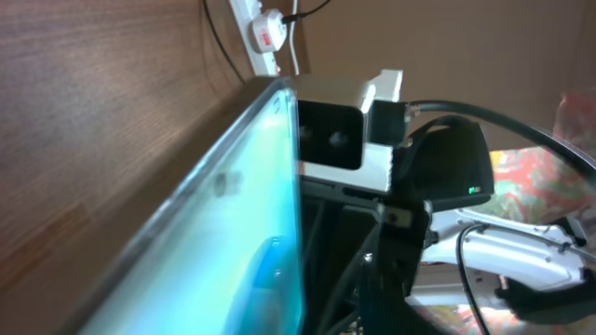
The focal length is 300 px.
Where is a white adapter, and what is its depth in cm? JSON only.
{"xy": [270, 32], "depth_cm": 42.1}
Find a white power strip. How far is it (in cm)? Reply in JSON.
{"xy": [265, 61], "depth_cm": 47.0}
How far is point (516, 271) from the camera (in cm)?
35.8
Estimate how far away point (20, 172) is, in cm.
16.8
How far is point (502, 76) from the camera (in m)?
0.78
